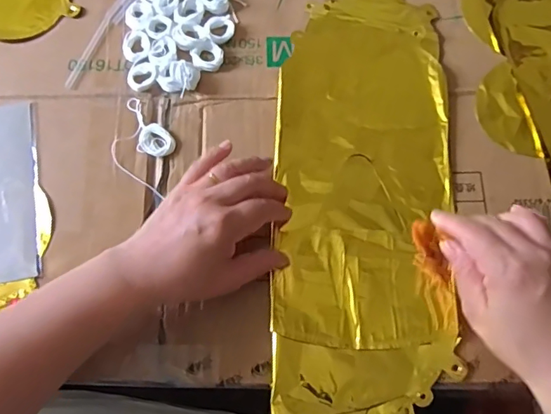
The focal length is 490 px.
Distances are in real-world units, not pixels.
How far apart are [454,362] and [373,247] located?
10.7cm

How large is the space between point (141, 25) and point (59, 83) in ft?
0.312

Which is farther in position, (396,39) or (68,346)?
(396,39)

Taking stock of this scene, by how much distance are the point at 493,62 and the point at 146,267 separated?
0.358 meters

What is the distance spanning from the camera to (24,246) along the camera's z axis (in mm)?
401

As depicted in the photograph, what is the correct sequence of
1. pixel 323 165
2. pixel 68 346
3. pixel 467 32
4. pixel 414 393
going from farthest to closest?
pixel 467 32 → pixel 323 165 → pixel 414 393 → pixel 68 346

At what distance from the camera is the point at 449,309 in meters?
0.391

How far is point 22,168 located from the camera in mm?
427

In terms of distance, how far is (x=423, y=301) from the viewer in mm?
395

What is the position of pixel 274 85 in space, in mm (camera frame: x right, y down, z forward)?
(-2, -110, 451)

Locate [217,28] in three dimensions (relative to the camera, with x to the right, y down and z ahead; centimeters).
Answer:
(-5.6, -16.8, 47.0)

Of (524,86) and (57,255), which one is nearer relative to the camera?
(57,255)

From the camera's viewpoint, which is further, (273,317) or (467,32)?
(467,32)

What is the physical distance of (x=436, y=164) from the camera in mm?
433

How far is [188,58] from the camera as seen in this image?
460 millimetres

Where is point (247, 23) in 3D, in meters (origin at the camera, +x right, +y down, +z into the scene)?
(-0.028, -0.176, 0.478)

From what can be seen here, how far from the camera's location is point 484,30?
1.569 feet

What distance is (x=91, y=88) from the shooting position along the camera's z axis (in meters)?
0.456

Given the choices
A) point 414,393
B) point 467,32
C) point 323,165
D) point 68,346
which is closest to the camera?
point 68,346

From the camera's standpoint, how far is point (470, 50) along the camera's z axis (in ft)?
1.544

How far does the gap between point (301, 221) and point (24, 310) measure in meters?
0.220

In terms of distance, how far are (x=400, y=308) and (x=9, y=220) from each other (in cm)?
33.4

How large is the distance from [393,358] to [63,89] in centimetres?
37.5
